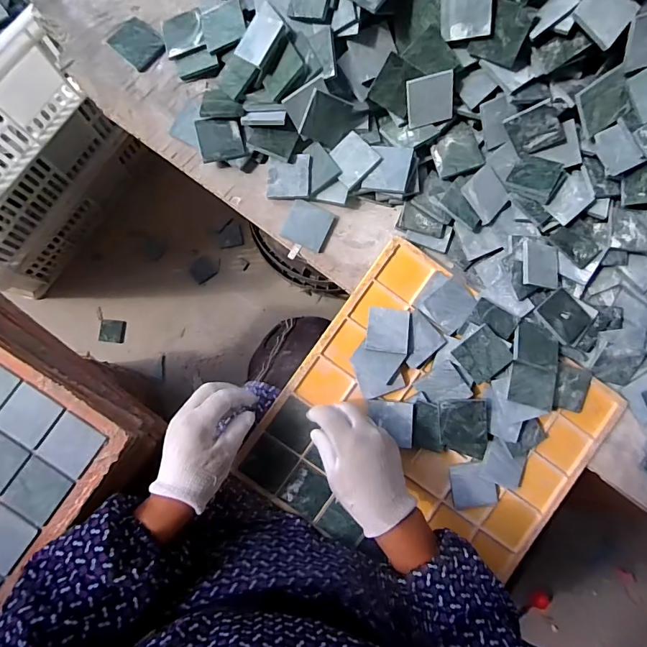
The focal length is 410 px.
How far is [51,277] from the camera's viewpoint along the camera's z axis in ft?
3.029

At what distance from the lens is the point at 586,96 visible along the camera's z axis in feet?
1.397

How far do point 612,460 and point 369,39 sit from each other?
548 mm

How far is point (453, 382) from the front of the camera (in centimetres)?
45.7

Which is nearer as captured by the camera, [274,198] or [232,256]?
[274,198]

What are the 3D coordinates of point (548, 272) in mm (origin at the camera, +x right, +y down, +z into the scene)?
(253, -57, 464)

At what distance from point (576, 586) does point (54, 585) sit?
103.9 cm

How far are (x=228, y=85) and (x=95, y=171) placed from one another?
52.9cm

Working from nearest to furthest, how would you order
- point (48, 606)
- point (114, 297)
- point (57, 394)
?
1. point (48, 606)
2. point (57, 394)
3. point (114, 297)

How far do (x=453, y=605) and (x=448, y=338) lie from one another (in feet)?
0.823

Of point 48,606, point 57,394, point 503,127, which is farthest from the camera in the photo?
point 503,127

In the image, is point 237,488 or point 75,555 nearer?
point 75,555

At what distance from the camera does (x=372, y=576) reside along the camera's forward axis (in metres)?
0.410

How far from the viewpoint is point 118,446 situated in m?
0.421

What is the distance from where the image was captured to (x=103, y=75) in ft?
1.594

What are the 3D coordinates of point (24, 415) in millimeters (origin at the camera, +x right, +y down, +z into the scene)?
(-301, 92, 417)

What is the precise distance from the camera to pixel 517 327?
0.449 metres

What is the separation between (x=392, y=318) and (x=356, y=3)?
0.319 m

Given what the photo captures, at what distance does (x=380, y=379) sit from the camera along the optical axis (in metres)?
0.452

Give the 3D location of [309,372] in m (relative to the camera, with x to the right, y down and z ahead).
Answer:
(-0.016, 0.056, 0.469)

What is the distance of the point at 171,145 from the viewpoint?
0.489 metres

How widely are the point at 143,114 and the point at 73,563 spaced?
0.468 metres

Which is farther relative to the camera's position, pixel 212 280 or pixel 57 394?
pixel 212 280
